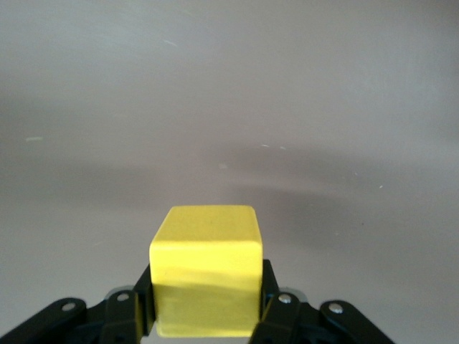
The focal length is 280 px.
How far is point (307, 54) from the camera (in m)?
0.293
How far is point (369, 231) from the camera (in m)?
0.354
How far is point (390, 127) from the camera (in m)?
0.316
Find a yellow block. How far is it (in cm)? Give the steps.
Pixel: (206, 249)
Edges: (150, 271), (262, 271)
Apparent span = 262 − 150 = 112 px
Physical span ≈ 4.9 cm
Distance from the camera = focal length × physical span ÷ apparent span = 280 × 4.9 ÷ 112 = 12.2 cm
